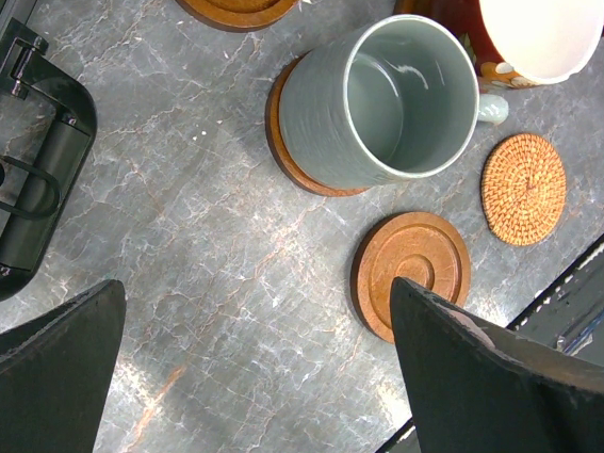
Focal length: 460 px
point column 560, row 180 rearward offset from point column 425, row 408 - 33 cm
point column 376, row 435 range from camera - 39 cm
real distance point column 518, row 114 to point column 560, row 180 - 8 cm
